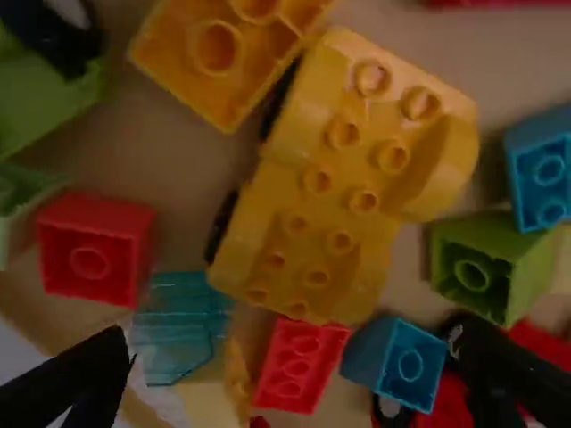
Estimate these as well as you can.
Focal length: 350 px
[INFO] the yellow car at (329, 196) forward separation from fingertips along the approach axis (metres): 0.03
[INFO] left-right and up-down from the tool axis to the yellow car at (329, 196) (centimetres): right by 1, then up by 3
